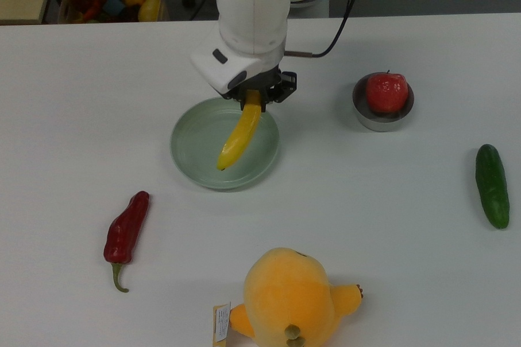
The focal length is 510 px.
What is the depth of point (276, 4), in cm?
57.4
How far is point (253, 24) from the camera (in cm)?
59.4
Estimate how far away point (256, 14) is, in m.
0.577
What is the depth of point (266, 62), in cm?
67.7
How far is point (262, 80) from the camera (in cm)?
73.2
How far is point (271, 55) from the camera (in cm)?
66.8
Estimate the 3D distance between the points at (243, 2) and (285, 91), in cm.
25.2
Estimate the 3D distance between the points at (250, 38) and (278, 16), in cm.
5.1
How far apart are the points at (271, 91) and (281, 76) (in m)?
0.055
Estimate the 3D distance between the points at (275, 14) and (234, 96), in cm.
26.3
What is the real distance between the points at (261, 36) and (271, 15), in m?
0.040
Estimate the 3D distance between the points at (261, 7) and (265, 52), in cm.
9.0
